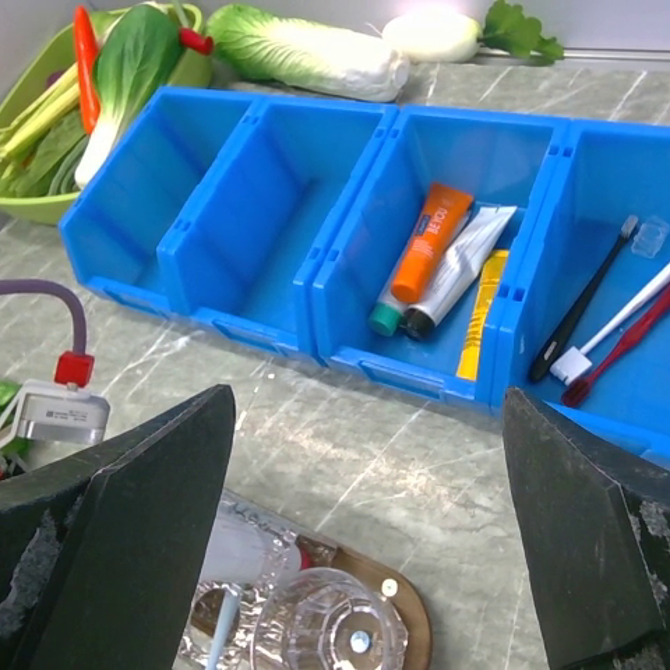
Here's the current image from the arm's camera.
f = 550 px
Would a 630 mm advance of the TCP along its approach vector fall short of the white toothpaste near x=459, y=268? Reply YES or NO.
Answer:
NO
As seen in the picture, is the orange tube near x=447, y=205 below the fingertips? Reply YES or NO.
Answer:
NO
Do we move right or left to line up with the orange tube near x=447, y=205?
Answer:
right
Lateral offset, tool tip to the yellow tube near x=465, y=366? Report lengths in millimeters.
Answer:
72 mm to the right
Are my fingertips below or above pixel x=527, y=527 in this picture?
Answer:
above
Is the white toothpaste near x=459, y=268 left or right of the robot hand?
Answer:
right
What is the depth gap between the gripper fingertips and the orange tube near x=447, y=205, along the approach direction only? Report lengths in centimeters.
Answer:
approx. 36.3 cm
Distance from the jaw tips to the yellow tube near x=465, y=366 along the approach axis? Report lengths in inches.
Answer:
approx. 7.6 in
